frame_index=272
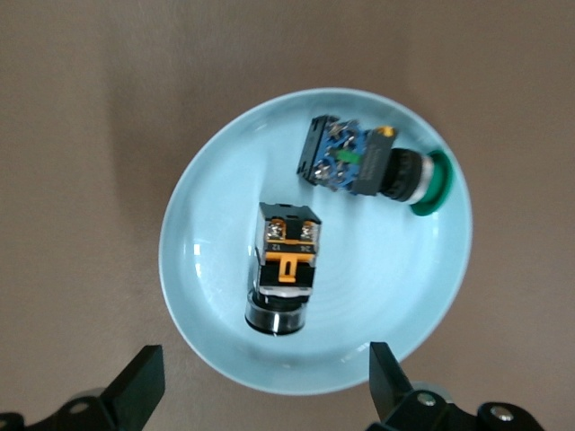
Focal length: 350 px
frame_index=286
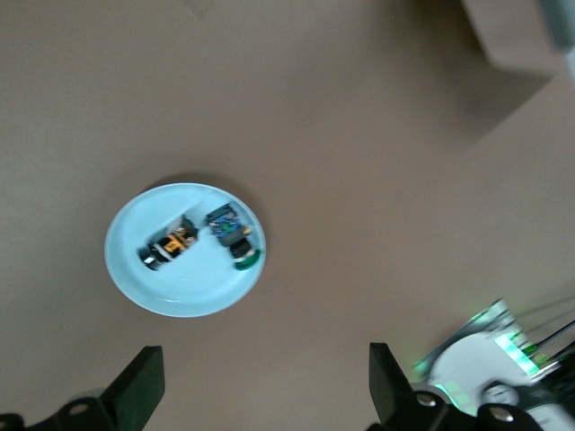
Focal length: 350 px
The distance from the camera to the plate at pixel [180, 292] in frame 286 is 0.46 meters.
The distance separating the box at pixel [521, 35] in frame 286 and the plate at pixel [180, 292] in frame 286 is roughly 0.48 meters.
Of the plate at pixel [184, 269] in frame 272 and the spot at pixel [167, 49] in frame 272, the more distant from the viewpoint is the plate at pixel [184, 269] in frame 272.
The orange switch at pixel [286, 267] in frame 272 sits 0.17 meters from the camera.
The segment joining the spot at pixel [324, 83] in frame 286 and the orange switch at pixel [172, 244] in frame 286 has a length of 0.25 meters.
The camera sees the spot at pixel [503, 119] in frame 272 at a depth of 0.22 meters.
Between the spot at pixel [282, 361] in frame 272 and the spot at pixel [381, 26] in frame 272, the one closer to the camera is the spot at pixel [381, 26] in frame 272.
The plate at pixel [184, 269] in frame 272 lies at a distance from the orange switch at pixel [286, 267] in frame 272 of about 0.06 meters.
